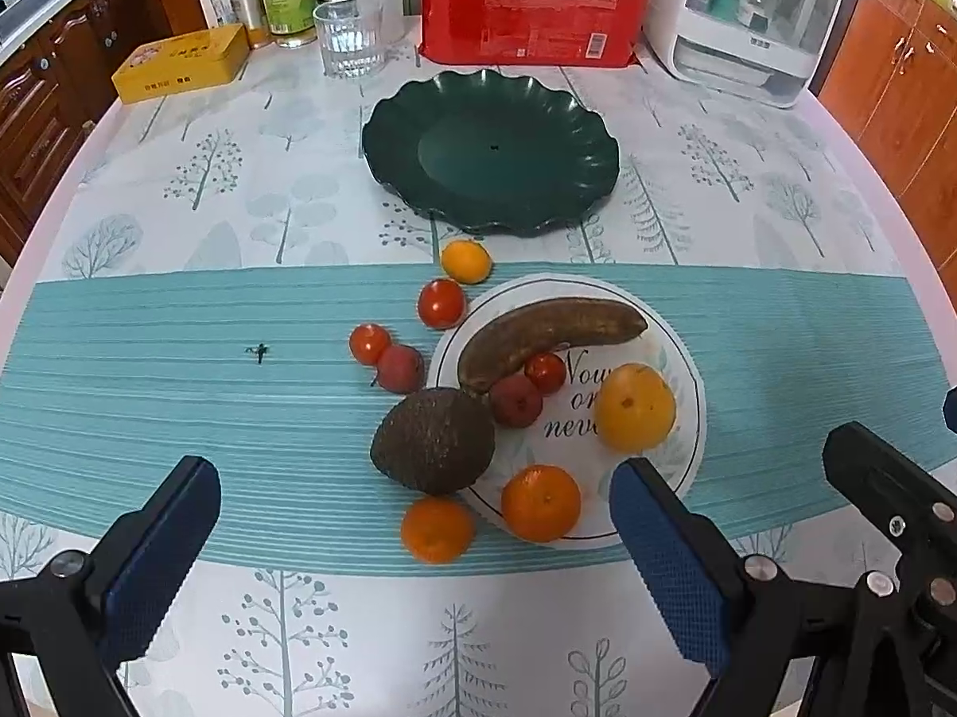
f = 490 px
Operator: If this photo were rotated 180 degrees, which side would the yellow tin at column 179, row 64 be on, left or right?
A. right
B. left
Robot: A.
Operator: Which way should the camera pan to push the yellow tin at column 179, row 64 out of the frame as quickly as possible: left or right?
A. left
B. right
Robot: B.
